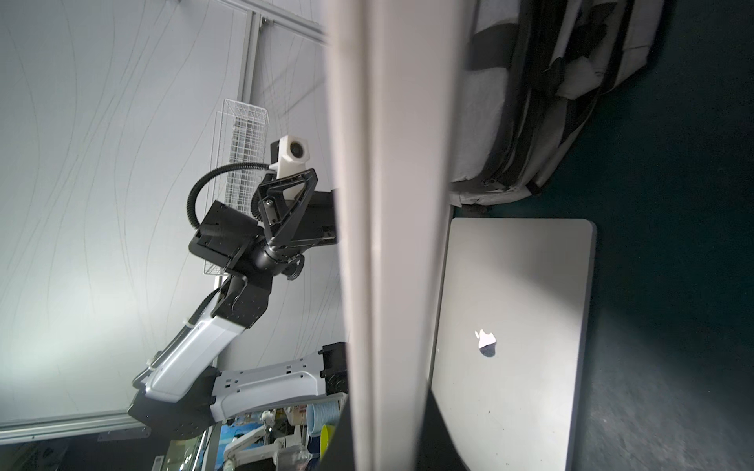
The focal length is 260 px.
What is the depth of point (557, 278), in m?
0.269
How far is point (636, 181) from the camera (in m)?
0.223
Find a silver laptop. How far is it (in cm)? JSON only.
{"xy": [511, 326], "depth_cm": 30.7}
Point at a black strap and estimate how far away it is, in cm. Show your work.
Location: (493, 43)
Endpoints: (492, 26), (492, 67)
Size in pixels = 67 − 26 = 41 px
Actual size ≈ 4.1 cm
Distance from the camera = focal length × actual size / size in pixels = 260 × 4.1 / 41 = 26.0 cm
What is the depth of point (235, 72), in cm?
69.9
